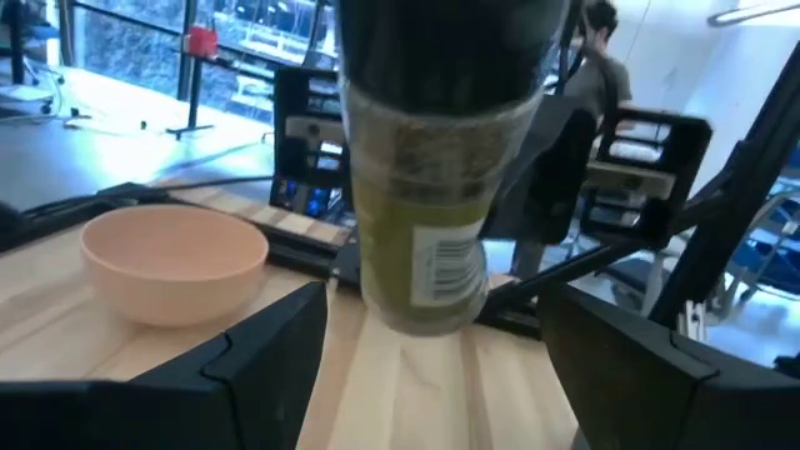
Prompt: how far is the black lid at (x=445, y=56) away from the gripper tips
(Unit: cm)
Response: 6.3 centimetres

